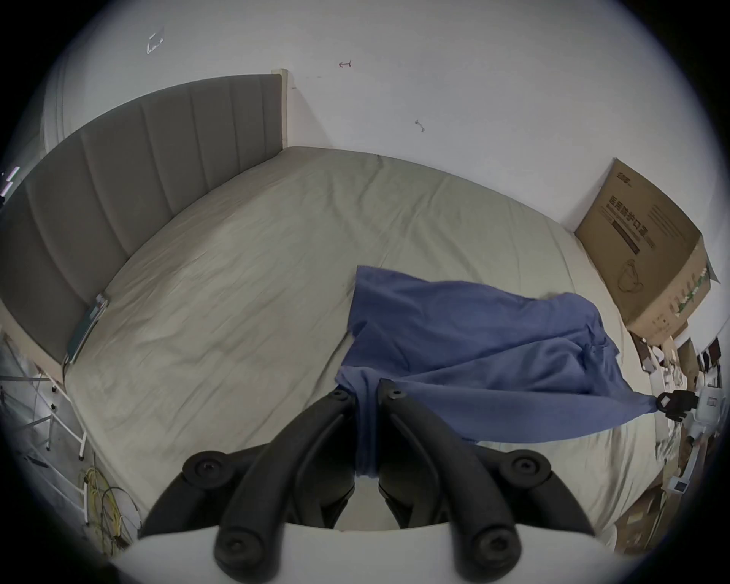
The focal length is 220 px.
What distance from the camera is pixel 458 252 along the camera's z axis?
40.8cm

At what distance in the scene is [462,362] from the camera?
0.749 feet

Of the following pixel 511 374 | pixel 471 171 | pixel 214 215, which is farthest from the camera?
pixel 471 171

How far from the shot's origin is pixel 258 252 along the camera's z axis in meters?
0.342

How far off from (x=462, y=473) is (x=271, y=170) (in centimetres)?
79.2

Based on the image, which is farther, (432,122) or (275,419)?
(432,122)

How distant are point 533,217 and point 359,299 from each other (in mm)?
849

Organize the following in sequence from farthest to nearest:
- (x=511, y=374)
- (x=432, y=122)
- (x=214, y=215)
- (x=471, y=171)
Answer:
(x=471, y=171) → (x=432, y=122) → (x=214, y=215) → (x=511, y=374)

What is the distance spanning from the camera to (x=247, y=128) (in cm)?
52.5

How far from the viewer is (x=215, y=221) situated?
39.4 cm

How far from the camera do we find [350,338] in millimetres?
264

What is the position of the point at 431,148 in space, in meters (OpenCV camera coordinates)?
(0.267, -0.583, 0.724)

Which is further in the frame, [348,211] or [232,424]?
[348,211]

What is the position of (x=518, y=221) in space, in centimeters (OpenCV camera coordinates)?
(52.2, -24.6, 59.4)

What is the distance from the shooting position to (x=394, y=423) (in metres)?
0.071

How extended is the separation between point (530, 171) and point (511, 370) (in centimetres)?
91.2

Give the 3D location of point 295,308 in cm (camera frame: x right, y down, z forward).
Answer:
(-9.5, 2.0, 28.3)

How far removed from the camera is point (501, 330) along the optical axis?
26.1 centimetres

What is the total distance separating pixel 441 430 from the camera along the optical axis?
61mm

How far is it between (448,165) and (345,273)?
753mm

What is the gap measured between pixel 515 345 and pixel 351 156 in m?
0.810

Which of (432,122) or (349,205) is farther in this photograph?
(432,122)

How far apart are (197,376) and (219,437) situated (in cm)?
8.1
